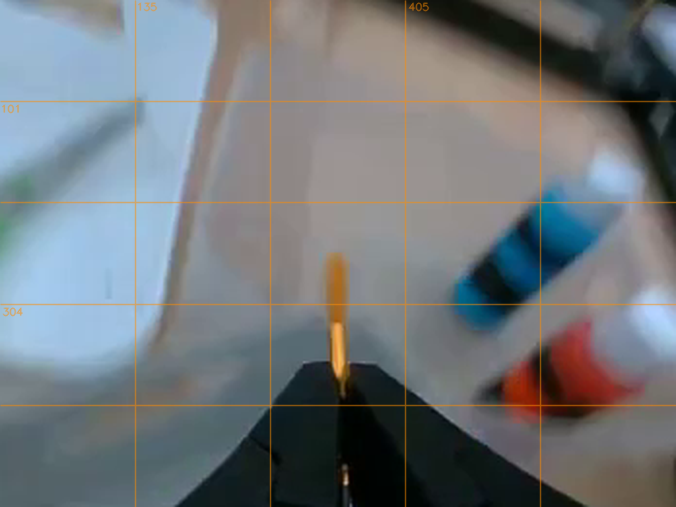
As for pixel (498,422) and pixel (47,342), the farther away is pixel (498,422).
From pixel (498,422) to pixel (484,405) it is 1.3 cm.
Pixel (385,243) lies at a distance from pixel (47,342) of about 19.0 cm.
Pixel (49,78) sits 29.1 cm from the camera.
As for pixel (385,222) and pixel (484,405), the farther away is pixel (385,222).
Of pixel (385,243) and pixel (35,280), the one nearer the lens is pixel (35,280).
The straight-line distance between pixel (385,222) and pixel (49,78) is 19.2 cm.
